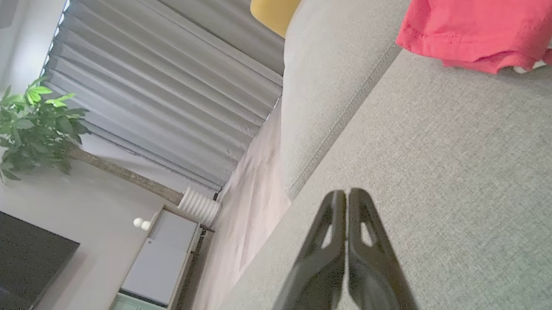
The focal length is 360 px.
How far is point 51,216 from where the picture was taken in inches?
121.17

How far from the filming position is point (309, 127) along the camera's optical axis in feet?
2.234

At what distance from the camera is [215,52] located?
12.183 ft

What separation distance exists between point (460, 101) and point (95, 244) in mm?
3283

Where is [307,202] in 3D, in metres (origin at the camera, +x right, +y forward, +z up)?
(0.035, 0.408, -0.053)

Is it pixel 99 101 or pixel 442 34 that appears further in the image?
pixel 99 101

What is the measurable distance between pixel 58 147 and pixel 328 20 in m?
3.050

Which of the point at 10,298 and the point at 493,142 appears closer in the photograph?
the point at 493,142

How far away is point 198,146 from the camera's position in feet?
13.585

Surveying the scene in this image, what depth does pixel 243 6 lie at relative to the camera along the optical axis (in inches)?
139.33

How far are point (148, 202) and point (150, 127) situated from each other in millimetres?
839

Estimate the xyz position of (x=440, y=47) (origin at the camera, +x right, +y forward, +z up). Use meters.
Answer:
(0.115, 0.243, 0.077)

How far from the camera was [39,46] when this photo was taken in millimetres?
3785

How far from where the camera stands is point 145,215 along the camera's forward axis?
3.555 m

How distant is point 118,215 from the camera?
3415 millimetres

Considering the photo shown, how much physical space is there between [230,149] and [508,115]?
13.109 ft

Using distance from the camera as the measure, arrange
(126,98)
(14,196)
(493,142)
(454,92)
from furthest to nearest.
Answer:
1. (126,98)
2. (14,196)
3. (454,92)
4. (493,142)

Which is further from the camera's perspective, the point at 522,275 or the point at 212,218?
the point at 212,218

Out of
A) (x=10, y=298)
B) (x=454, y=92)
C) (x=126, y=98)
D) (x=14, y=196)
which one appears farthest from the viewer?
(x=126, y=98)

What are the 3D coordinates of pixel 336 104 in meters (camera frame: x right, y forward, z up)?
(0.104, 0.627, 0.089)

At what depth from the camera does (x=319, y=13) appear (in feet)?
4.368

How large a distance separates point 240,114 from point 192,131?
0.540m

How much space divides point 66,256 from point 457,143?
3.049m
